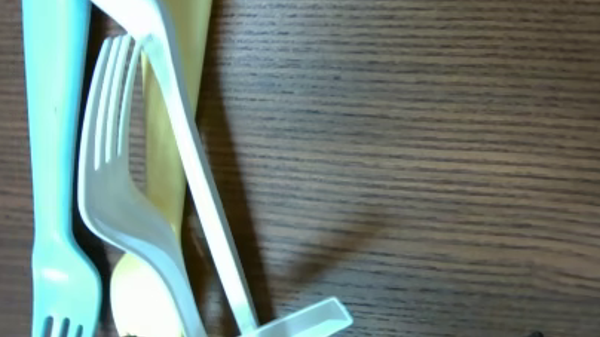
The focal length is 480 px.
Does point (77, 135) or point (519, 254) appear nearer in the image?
point (519, 254)

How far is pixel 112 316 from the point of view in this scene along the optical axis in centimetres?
17.1

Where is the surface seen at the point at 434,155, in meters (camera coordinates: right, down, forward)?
(0.037, -0.004, 0.128)

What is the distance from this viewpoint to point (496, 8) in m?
0.12

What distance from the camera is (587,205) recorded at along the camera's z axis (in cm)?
12.0

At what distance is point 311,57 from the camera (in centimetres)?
13.2

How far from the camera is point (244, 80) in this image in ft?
0.46

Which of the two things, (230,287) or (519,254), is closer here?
(519,254)

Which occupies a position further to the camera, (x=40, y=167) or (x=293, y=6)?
(x=40, y=167)

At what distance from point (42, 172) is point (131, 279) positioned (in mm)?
42

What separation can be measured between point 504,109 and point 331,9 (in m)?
0.05

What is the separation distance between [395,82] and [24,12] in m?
0.10

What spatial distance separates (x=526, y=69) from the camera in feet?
0.38

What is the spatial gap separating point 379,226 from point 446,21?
0.190ft

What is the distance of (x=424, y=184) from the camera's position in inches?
5.15

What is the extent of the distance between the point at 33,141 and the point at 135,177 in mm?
30

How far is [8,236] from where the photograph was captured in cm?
17.6

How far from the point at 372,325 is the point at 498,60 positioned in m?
0.09

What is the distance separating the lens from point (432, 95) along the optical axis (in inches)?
4.92

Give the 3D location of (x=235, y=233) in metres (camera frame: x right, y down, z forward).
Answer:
(-0.020, 0.020, 0.151)

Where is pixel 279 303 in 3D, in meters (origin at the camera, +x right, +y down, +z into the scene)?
(-0.006, 0.043, 0.152)
